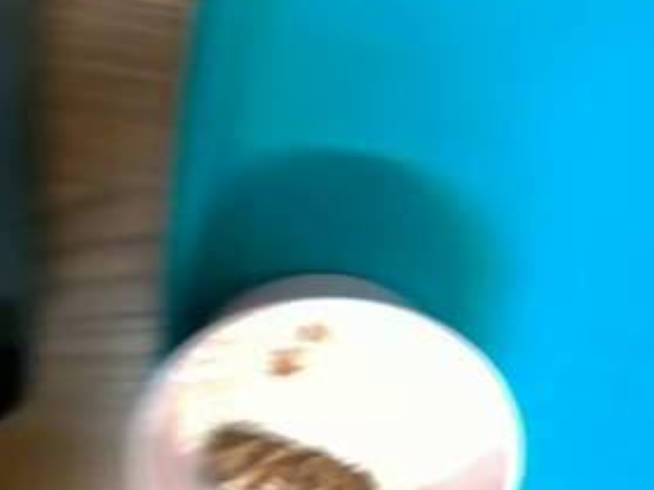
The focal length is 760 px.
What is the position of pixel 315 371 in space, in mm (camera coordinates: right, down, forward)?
(-5, 43, 258)

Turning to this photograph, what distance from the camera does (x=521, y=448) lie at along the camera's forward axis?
29.3 centimetres

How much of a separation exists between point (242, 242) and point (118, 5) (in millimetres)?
84

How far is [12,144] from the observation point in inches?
9.39

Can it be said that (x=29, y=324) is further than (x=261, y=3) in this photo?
Yes

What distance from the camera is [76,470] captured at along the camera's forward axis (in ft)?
0.935

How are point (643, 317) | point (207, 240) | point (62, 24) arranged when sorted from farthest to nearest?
1. point (643, 317)
2. point (207, 240)
3. point (62, 24)

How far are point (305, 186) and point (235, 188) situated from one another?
2.3 centimetres

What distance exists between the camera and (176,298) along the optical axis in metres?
0.259

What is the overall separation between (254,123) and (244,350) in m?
0.074

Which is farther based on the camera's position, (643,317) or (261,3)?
(643,317)

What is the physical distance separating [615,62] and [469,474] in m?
0.139

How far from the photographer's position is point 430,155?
0.820ft

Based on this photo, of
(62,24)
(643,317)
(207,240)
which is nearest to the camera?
(62,24)

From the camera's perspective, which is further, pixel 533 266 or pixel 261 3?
pixel 533 266

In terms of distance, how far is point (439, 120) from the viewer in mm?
246

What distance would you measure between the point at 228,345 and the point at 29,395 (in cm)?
8.4

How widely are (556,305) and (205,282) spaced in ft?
0.401

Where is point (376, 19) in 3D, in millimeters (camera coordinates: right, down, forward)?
(14, -67, 234)

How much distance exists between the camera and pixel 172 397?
247 millimetres

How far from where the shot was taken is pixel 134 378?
0.894ft

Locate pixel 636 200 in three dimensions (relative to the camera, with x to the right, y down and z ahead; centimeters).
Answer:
(10.0, -1.4, 26.0)

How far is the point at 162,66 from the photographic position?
235 millimetres
